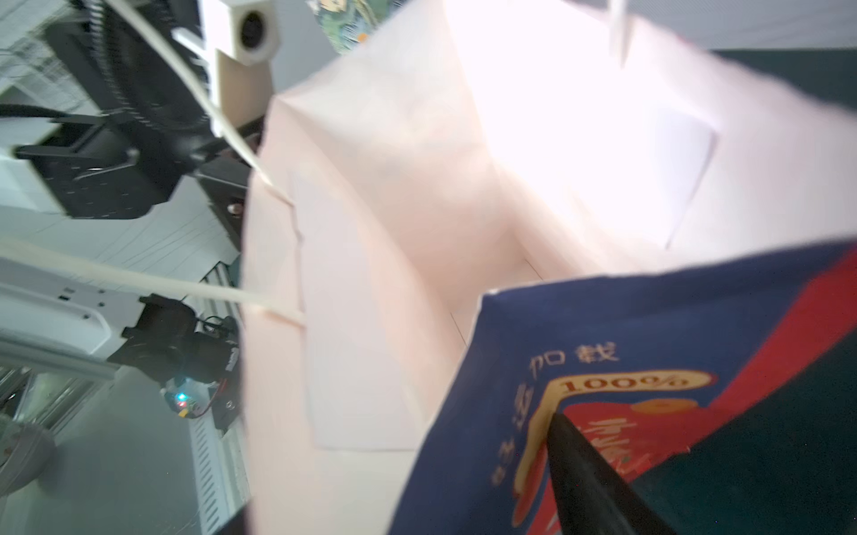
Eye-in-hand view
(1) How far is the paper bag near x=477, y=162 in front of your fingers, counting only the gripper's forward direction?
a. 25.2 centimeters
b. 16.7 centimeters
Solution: b
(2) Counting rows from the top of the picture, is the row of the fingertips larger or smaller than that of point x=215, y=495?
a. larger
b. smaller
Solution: b
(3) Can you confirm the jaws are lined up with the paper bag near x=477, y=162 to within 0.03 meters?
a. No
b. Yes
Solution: a
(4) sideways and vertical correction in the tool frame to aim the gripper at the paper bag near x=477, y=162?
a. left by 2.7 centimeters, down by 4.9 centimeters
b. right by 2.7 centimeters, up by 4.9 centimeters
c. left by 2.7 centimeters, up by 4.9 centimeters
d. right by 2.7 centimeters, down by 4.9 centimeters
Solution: b
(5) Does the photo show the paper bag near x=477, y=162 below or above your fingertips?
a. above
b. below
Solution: a
